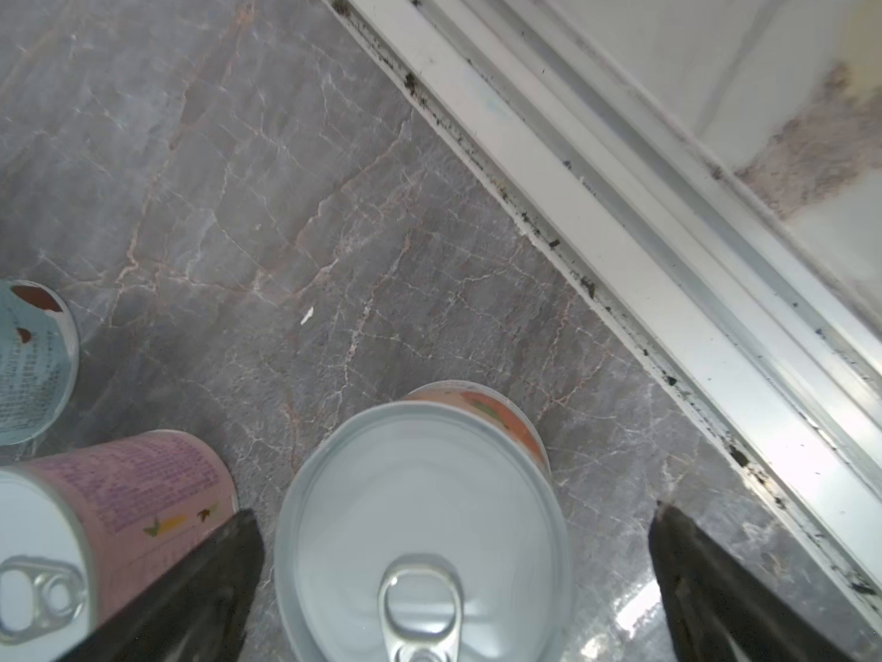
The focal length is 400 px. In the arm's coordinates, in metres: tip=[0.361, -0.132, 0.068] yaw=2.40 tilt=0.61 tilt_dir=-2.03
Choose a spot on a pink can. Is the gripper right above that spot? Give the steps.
Pink can: at (31, 546)
Going straight down, the gripper lands at: (456, 522)
Gap right in the picture ≈ -0.127 m
Gap up in the picture ≈ -0.012 m
Picture right, in the arm's axes = (cos(yaw), sin(yaw)) = (cos(2.40), sin(2.40)) = (-0.737, 0.675)
Picture up, in the arm's axes = (-sin(yaw), cos(yaw)) = (-0.675, -0.737)
Move = gap right × picture right + gap up × picture up = -0.127 × (-0.737, 0.675) + (-0.012) × (-0.675, -0.737) = (0.102, -0.077) m
Goal = tip + move = (0.361, -0.132) + (0.102, -0.077) = (0.463, -0.209) m
Length of the move = √(0.102² + (-0.077)²) = 0.128 m
Lined up (within 0.02 m)? 0.128 ≥ 0.02, so no
